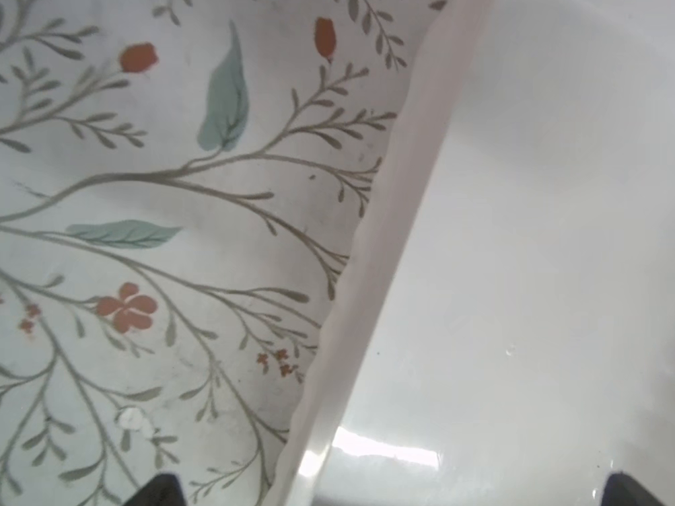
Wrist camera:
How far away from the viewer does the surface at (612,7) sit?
127 millimetres
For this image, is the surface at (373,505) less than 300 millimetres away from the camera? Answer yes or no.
yes
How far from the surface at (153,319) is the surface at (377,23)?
107 millimetres
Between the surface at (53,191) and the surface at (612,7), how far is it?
170 millimetres
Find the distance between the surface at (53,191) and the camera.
136 millimetres
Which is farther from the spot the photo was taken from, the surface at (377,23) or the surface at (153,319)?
the surface at (153,319)
